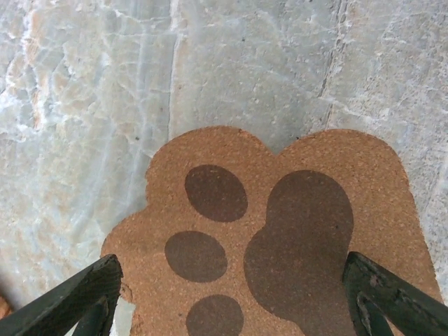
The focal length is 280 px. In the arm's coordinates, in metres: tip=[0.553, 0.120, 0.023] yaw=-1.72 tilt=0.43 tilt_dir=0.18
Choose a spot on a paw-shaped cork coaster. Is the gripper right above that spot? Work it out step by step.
Paw-shaped cork coaster: at (280, 232)
Spot straight below the gripper: (235, 259)
Error right in the image ≈ 0.017 m
Error up in the image ≈ 0.011 m
Image right, in the arm's axes = (cos(yaw), sin(yaw)) = (cos(-1.72), sin(-1.72)) = (-0.149, -0.989)
Image up, in the arm's axes = (-sin(yaw), cos(yaw)) = (0.989, -0.149)
Move = error right × image right + error up × image up = 0.017 × (-0.149, -0.989) + 0.011 × (0.989, -0.149) = (0.008, -0.018) m
Target = tip + move = (0.553, 0.120) + (0.008, -0.018) = (0.561, 0.102) m
Distance to move = √(0.008² + (-0.018)²) = 0.01970 m
Lined up (within 0.02 m)? 0.01970 < 0.02, so yes
